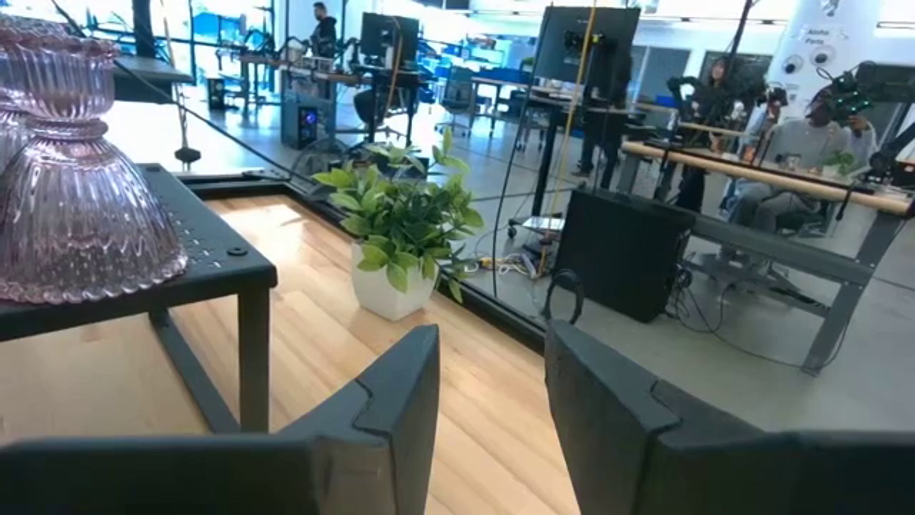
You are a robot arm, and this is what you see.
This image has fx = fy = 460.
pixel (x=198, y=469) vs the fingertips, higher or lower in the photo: Lower
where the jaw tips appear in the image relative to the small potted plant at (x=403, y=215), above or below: Below
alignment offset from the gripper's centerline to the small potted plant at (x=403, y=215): Left by 55 mm, down by 51 mm
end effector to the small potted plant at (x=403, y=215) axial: 305 mm
